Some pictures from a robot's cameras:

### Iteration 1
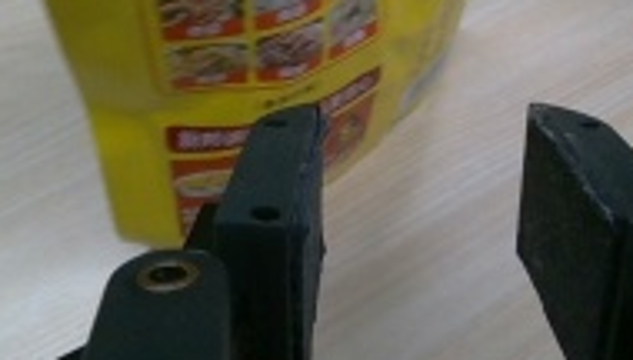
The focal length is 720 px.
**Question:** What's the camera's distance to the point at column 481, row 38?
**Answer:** Around 24.5 centimetres

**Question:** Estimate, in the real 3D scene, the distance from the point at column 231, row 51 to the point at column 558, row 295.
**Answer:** Around 7.4 centimetres

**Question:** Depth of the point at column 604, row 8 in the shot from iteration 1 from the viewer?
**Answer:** Around 25.8 centimetres

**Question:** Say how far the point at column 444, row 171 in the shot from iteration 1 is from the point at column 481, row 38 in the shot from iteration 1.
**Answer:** Around 6.1 centimetres


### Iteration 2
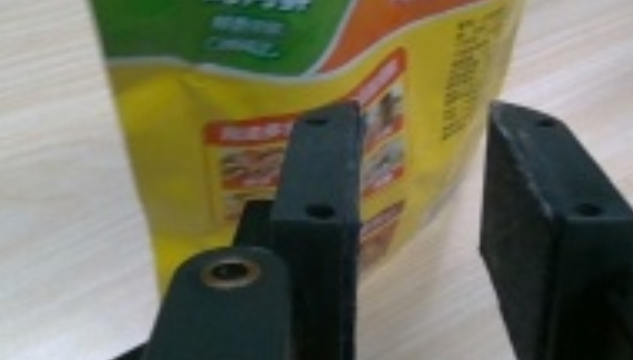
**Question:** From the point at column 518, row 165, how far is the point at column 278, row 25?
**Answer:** Around 5.1 centimetres

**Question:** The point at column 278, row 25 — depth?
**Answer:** Around 12.3 centimetres

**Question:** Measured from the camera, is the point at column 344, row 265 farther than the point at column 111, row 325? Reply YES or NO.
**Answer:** NO

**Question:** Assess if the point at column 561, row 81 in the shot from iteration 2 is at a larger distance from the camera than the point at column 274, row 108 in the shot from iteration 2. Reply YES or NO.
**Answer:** YES


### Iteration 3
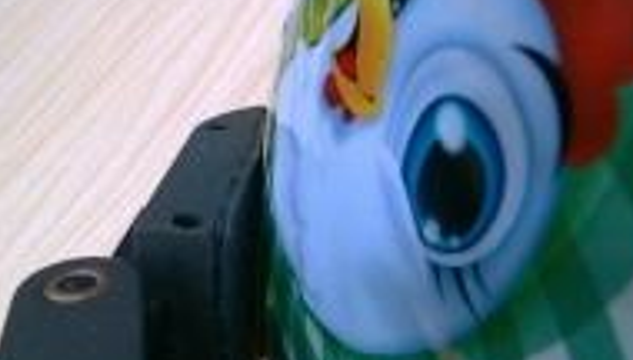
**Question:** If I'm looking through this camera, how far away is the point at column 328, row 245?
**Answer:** Around 7.6 centimetres

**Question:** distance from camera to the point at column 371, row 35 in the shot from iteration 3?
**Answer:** Around 7.0 centimetres

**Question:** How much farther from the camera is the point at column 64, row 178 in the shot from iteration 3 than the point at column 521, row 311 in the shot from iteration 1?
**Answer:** 12.1 centimetres


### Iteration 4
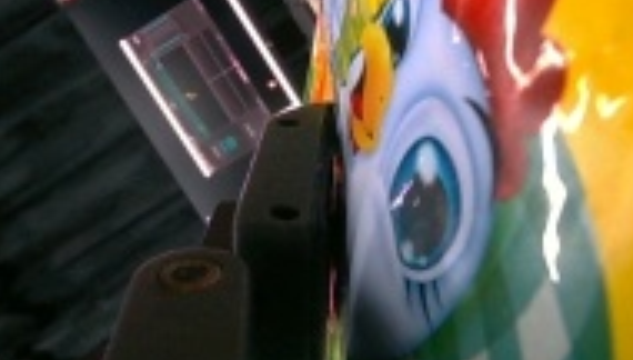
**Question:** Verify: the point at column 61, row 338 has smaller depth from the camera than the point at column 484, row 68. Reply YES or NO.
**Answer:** NO

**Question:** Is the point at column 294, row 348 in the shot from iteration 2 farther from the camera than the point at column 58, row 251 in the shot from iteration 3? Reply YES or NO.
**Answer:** NO

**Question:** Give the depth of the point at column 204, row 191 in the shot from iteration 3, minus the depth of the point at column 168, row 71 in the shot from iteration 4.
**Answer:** -166.7 centimetres

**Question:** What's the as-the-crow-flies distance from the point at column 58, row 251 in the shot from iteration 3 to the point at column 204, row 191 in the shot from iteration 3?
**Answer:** Around 20.9 centimetres

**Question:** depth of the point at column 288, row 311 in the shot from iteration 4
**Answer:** Around 9.5 centimetres

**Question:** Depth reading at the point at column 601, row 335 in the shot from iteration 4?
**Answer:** Around 5.9 centimetres

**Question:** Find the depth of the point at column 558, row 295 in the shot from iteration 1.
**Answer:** Around 9.5 centimetres

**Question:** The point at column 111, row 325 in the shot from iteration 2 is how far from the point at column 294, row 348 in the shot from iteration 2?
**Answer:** Around 15.2 centimetres

